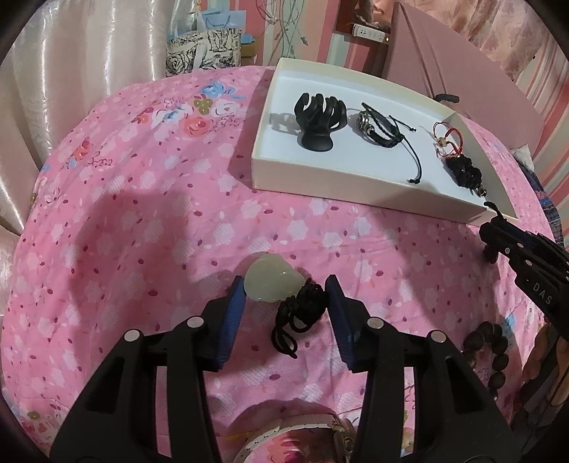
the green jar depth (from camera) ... no green jar in view
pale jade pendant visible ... yes
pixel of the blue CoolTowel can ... blue CoolTowel can not found
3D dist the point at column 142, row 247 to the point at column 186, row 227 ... 4 cm
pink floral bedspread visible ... yes
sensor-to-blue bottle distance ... not in this picture
